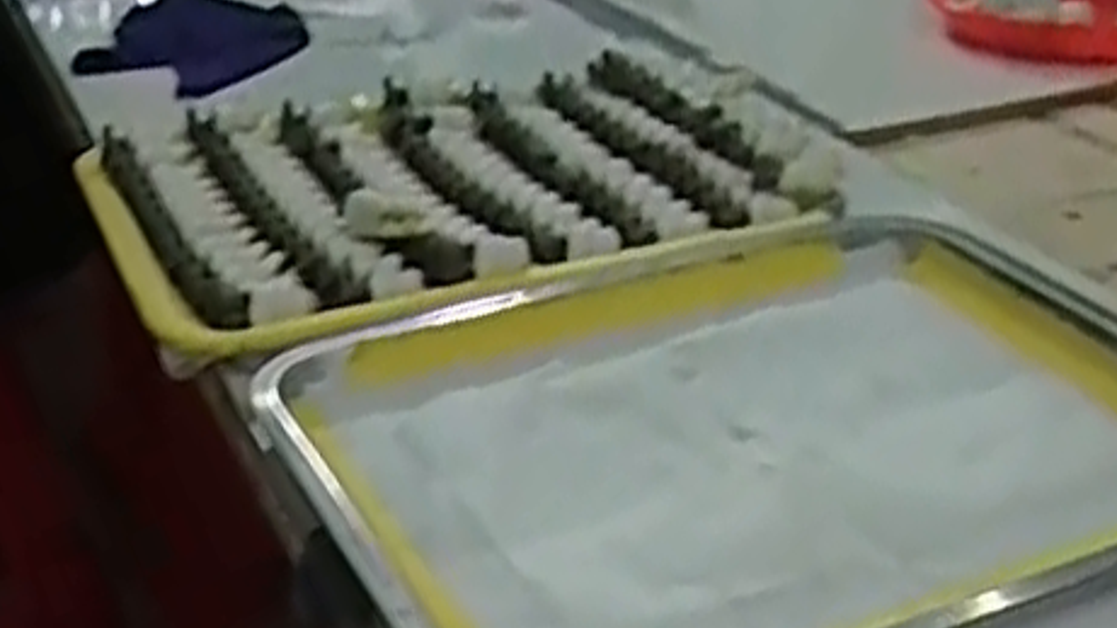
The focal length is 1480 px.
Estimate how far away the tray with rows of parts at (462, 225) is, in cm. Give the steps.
Edges: (123, 283), (805, 119)
Real size ≈ 35.2 cm
Apparent size = sqrt((805 - 123)^2 + (283 - 119)^2) = 701 px
Depth = focal length * real size / apparent size = 1480 * 35.2 / 701 = 74.3 cm
